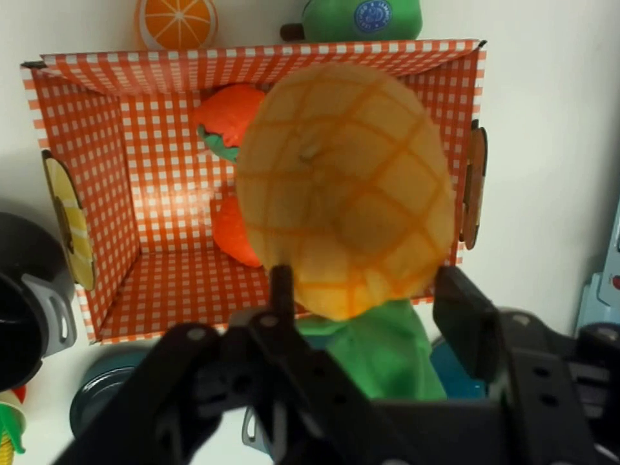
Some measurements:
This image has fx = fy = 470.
**how much further back is the surface at (317,152) compared to the surface at (283,409)
Use cm. Roughly is fine. Digits only.**
6

**Does the plush pineapple at (347,187) lie farther from the camera than the gingham-lined basket at (101,148)?**
No.

**As seen in the photo, which lies farther from the camera: the surface at (385,175) or the surface at (303,396)?**
surface at (385,175)

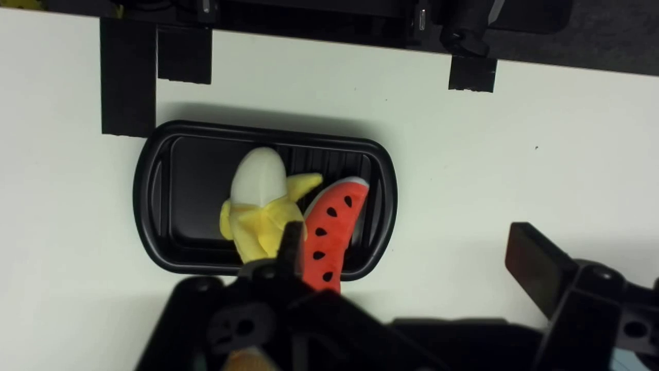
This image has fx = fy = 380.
**how much further back is the white table at (489,165) compared to the plush watermelon slice at (336,221)
Use cm. Roughly is fine. Digits only.**
6

**Does the plush banana at (260,188) lie farther from the camera than the surface at (70,326)?**
No.

**As seen in the photo, which lies farther from the camera: the surface at (427,339) or the black baking tray at (197,185)?**
black baking tray at (197,185)

